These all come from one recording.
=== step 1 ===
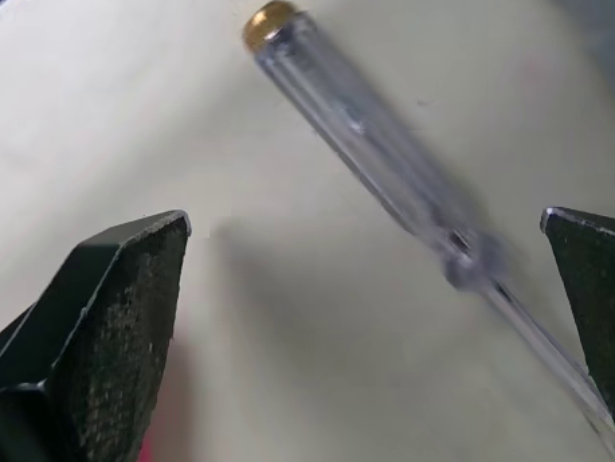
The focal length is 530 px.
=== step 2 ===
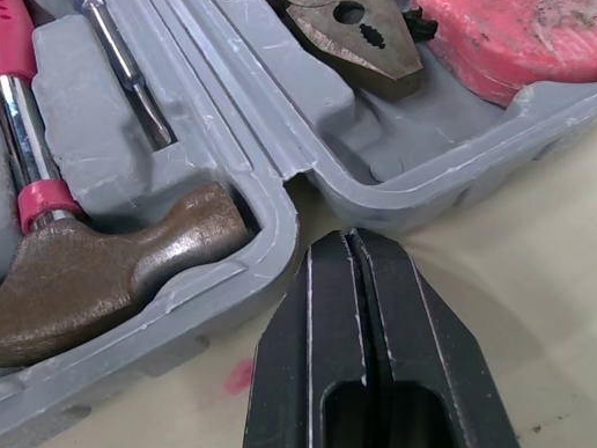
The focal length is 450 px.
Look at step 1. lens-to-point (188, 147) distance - 4.6 inches
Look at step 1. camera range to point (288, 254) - 4.6 inches
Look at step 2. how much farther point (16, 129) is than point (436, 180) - 0.8 inches
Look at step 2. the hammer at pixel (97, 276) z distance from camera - 3.4 inches
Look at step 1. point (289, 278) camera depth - 4.6 inches
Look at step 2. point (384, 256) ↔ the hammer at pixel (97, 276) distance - 2.1 inches
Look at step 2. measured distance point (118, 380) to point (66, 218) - 1.4 inches
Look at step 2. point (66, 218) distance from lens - 3.7 inches
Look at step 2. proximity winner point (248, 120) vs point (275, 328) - Point (275, 328)
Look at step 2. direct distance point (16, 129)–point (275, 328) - 3.4 inches
